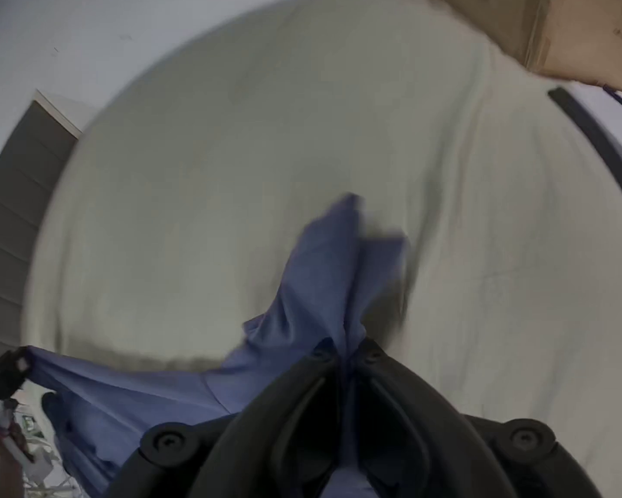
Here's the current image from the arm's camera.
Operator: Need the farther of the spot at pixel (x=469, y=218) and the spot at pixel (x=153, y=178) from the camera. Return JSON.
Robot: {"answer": "spot at pixel (x=153, y=178)"}
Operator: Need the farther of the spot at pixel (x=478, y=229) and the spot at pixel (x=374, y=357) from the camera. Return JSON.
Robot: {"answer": "spot at pixel (x=478, y=229)"}
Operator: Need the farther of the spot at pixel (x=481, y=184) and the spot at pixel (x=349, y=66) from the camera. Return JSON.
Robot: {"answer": "spot at pixel (x=349, y=66)"}
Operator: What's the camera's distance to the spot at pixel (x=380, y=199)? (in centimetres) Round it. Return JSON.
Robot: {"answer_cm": 18}
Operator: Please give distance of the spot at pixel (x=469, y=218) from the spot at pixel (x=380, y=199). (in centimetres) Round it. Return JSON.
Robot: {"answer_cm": 7}
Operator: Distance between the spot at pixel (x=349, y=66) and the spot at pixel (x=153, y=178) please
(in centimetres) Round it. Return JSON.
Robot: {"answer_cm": 30}
